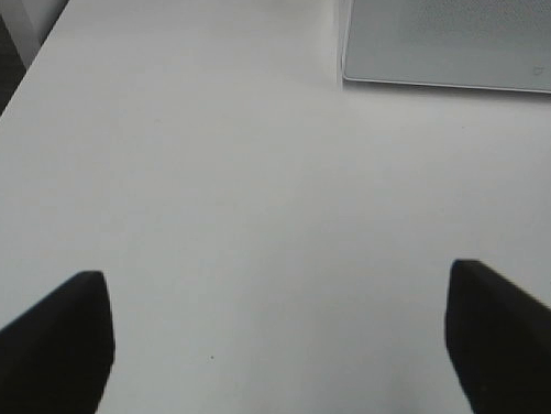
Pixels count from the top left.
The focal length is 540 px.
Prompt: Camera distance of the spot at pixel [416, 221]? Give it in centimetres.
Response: 44.4

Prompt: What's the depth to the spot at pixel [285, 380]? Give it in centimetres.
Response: 37.0

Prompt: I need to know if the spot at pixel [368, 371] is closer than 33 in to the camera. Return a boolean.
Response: true

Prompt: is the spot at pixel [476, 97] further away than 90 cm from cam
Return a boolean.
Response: false

